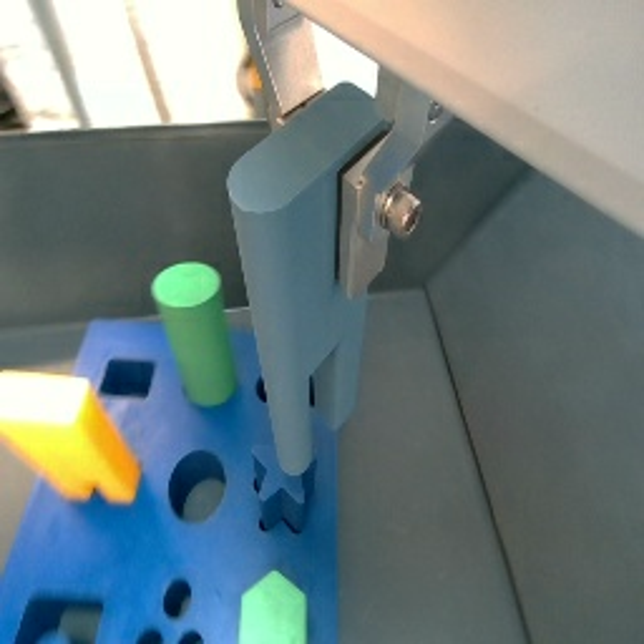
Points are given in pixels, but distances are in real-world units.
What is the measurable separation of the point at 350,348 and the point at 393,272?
265 millimetres

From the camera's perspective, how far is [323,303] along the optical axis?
0.15 metres

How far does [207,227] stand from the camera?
391 mm

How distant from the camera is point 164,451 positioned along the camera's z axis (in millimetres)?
309

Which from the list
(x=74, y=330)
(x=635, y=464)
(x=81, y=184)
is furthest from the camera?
(x=74, y=330)

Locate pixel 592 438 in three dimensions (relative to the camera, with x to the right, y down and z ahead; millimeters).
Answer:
(218, 69, 305)

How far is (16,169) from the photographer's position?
332mm

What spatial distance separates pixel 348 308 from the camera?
0.574 ft

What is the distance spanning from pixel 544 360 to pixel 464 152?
0.17 m

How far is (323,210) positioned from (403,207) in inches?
0.96

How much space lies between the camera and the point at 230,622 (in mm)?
259

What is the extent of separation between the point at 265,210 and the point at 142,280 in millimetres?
339

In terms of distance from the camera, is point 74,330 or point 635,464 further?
point 74,330

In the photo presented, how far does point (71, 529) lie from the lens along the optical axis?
27.9 centimetres

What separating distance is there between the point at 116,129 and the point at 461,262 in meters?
0.36

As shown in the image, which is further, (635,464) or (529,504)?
(529,504)

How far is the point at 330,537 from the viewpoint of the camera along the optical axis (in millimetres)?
287

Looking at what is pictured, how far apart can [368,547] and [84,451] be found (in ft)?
0.74

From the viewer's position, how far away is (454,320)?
16.64 inches

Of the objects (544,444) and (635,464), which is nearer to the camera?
(635,464)

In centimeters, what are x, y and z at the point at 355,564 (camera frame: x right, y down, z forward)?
(3.5, 15.2, 32.5)

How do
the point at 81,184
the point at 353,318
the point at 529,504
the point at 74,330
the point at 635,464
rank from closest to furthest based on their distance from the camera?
the point at 353,318 < the point at 635,464 < the point at 529,504 < the point at 81,184 < the point at 74,330

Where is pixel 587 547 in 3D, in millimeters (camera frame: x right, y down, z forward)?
(203, 126, 290)
